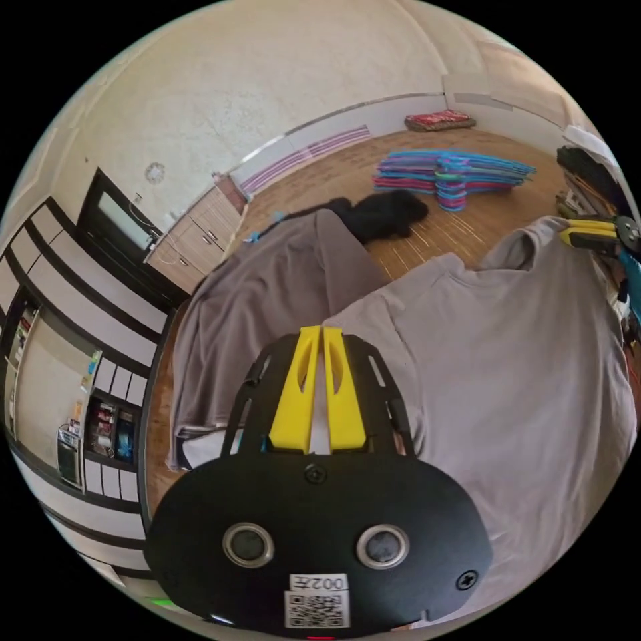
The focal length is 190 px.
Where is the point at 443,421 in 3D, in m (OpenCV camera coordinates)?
(0.128, 0.103, 0.161)

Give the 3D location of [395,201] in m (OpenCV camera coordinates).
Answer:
(0.157, -0.267, 0.340)

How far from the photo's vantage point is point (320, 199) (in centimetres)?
67.9

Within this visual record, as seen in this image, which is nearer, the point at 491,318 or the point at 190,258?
the point at 491,318

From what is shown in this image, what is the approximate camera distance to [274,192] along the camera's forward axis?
117.1cm

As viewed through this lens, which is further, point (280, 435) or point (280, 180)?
point (280, 180)

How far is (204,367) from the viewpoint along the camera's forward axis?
36.0 cm

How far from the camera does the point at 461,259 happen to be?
27.4 cm

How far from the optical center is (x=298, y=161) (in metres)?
1.295

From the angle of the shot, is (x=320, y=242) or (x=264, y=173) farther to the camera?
(x=264, y=173)

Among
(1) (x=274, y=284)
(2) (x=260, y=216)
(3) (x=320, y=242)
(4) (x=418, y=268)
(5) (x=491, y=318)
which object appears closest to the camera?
(5) (x=491, y=318)

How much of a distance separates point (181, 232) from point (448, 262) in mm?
1908

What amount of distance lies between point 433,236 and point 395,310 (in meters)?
0.227

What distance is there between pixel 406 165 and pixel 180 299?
3163mm

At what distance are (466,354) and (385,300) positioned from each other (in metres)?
0.126

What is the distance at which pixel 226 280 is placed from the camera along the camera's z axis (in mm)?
525

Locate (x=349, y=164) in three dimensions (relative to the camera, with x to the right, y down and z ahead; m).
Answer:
(0.152, -0.931, 0.852)

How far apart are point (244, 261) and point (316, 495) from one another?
0.608 metres

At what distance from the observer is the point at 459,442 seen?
0.148 metres

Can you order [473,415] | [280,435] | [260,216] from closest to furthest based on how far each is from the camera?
[280,435] → [473,415] → [260,216]

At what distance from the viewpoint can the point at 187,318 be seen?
1.569 ft

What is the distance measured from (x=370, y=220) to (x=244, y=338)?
0.360 metres

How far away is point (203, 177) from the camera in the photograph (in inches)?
48.12
